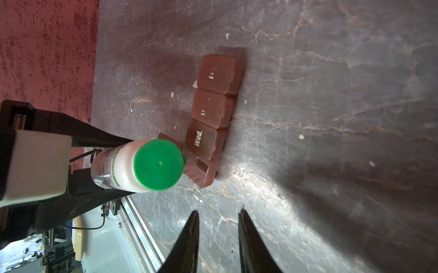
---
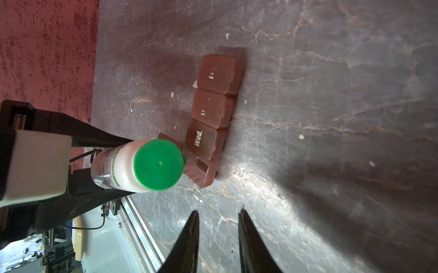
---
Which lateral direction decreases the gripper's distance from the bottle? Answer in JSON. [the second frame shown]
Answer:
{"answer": "left"}
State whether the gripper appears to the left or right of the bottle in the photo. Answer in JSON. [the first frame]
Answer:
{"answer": "right"}
